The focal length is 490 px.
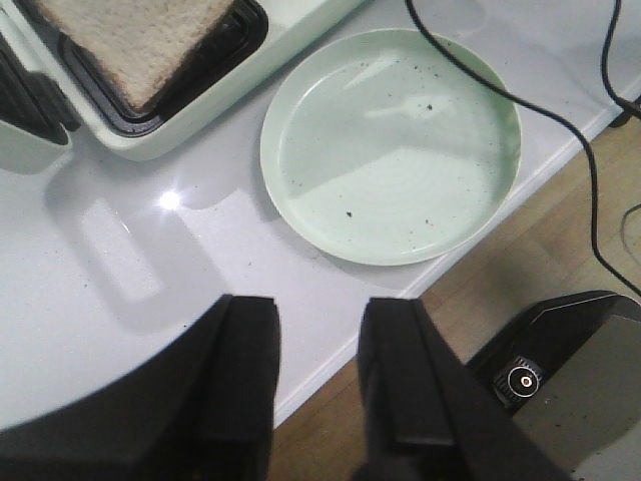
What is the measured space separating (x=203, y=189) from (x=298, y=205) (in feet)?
0.258

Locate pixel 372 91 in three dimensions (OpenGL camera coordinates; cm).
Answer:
(4.0, 10.0, -38.5)

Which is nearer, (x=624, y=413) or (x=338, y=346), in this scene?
(x=338, y=346)

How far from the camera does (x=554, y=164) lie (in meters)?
0.353

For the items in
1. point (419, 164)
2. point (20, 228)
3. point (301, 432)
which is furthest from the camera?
point (301, 432)

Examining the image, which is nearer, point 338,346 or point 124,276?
point 338,346

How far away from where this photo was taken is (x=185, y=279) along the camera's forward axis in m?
0.368

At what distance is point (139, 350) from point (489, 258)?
0.859 metres

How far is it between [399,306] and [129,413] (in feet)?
0.205

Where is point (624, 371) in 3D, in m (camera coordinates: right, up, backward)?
(0.404, -0.201, -0.664)

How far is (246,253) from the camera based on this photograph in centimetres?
36.7

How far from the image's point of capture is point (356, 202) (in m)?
0.362

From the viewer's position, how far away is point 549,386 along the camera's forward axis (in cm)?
78.9

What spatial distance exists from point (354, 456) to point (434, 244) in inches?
31.84

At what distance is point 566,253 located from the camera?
3.420ft

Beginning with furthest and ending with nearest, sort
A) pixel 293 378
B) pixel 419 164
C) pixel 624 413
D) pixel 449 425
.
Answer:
pixel 624 413 > pixel 419 164 > pixel 293 378 > pixel 449 425

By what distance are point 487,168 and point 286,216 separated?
147mm

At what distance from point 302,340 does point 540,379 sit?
2.083 ft

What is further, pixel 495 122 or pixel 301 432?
pixel 301 432

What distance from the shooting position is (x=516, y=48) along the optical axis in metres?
0.383

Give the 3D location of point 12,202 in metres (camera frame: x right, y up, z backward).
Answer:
(-0.252, 0.014, -0.406)

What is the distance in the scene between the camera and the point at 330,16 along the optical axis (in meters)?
0.368

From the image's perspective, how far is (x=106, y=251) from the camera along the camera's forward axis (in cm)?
38.3
